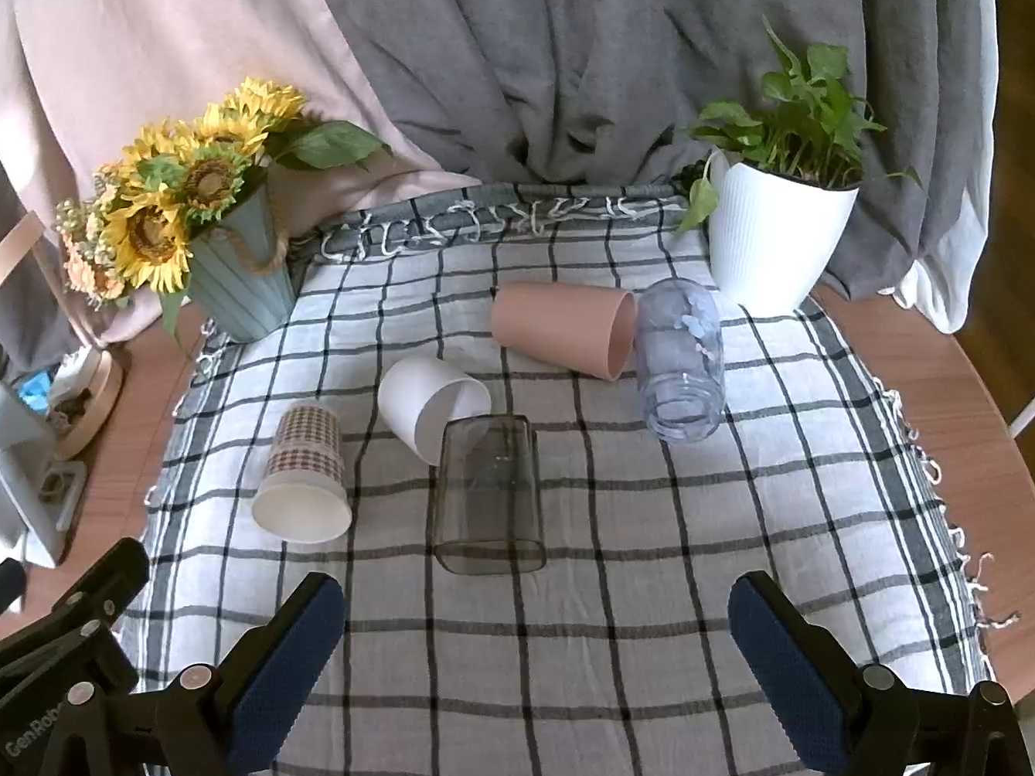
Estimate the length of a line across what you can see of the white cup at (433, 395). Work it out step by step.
True span ≈ 6.4 cm
Edges: (395, 434), (460, 369)
Span in the image = √((460 - 395)² + (434 - 369)²) = 92 px
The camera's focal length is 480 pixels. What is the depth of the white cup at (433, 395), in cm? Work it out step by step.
Depth = focal length · true span / span in the image = 480 · 6.4 / 92 = 33.4 cm
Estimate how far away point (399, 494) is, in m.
0.346
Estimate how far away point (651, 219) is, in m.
0.509
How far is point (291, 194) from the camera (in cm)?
45.2
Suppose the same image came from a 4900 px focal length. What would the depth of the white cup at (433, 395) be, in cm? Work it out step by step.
Depth = focal length · true span / span in the image = 4900 · 6.4 / 92 = 340.9 cm
